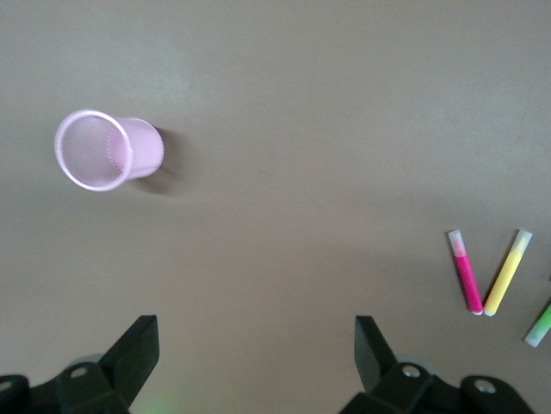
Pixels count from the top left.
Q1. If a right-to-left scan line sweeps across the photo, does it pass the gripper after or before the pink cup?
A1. before

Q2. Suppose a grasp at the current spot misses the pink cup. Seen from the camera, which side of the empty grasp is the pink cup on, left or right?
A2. left

